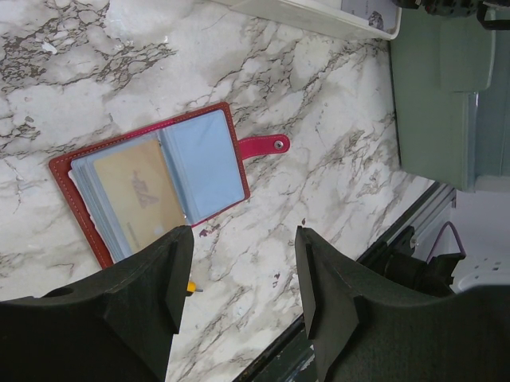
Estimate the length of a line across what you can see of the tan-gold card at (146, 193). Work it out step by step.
Physical size ≈ 5.2 cm
Edge pixels: (113, 207), (172, 183)
Size in the image = √((172 − 113)² + (207 − 183)²) = 64 px
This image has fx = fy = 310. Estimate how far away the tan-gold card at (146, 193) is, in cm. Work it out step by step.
Distance from the camera = focal length × physical size ÷ size in the image = 310 × 5.2 ÷ 64 = 25.2 cm
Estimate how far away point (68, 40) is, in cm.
21.4
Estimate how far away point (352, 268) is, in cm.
9.2
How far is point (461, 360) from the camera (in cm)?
3.6
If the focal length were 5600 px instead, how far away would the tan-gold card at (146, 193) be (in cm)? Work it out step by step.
Distance from the camera = focal length × physical size ÷ size in the image = 5600 × 5.2 ÷ 64 = 455.0 cm
